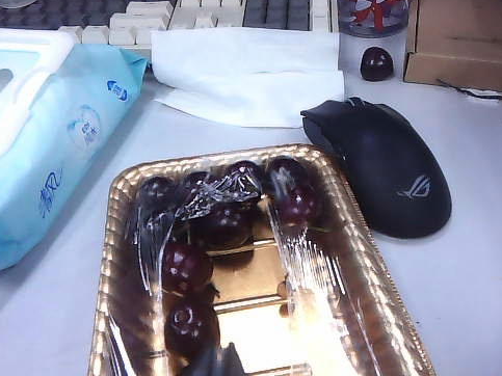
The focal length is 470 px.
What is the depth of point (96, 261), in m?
0.271
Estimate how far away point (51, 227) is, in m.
0.292
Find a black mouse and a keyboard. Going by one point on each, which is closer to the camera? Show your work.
Black mouse: pixel (397, 181), depth ≈ 27.6 cm
Keyboard: pixel (115, 6), depth ≈ 43.4 cm
Comparison: 27.6 < 43.4
Closer to the camera: black mouse
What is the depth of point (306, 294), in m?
0.238
